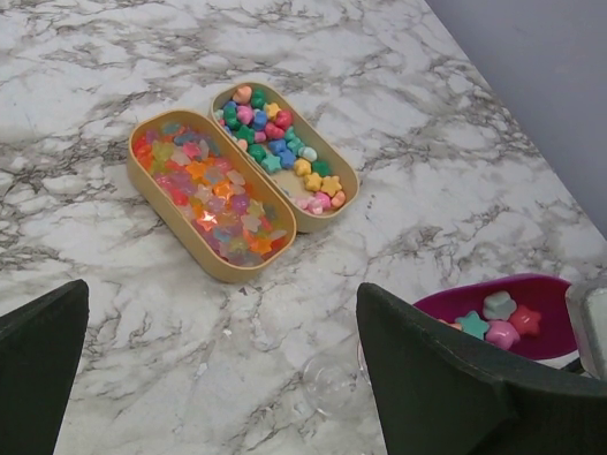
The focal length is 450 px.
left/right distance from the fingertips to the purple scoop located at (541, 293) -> 21.3cm to the right
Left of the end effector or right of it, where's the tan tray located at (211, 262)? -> Left
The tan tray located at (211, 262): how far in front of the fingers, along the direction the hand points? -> Around 17.0cm
